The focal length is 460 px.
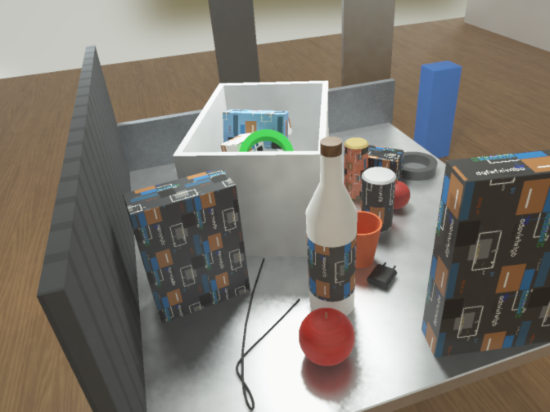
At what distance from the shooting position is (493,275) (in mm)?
586

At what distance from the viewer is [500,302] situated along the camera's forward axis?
2.022 ft

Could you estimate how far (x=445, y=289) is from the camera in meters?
0.60

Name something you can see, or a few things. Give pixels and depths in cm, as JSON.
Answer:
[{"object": "box", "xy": [254, 123], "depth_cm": 93.7}, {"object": "plug", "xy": [382, 275], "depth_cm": 80.0}, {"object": "can", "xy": [379, 194], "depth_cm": 87.5}]

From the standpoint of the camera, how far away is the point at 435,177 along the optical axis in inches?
43.21

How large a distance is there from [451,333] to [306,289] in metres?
0.26

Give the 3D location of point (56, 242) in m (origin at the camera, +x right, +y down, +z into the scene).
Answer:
(-0.197, 0.033, 0.423)

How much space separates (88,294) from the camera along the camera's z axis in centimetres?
44.9

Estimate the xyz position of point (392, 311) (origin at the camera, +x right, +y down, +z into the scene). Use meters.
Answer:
(0.194, 0.175, 0.749)

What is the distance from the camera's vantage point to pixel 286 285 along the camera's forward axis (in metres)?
0.82

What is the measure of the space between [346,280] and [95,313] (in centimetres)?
38.0

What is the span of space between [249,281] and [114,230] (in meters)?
0.24

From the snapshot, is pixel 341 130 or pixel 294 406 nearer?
pixel 294 406

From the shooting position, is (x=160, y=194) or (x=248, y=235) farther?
(x=248, y=235)

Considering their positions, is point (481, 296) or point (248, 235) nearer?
point (481, 296)

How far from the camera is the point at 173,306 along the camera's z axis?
760 mm

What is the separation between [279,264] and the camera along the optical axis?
2.858ft

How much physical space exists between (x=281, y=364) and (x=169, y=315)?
0.21 metres
